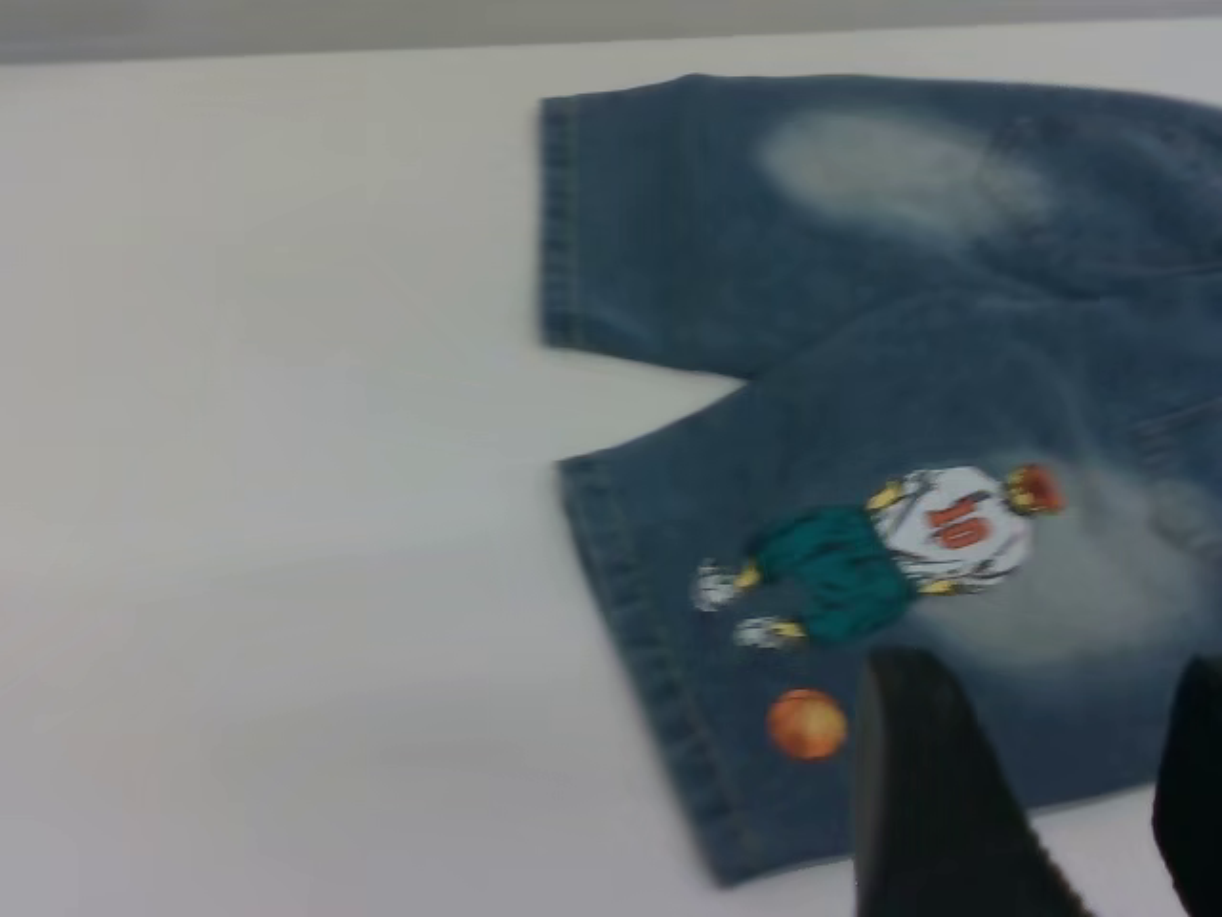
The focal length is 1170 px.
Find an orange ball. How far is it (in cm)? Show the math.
Location: (808, 725)
Edges: (768, 725), (846, 725)
Span in pixels = 846 - 768 = 78 px
True span ~ 3.1 cm
Depth = focal length * true span / span in pixels = 1170 * 3.1 / 78 = 46.5 cm
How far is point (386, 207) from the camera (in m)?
0.615
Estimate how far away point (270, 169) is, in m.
0.625
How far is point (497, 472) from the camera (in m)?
0.522
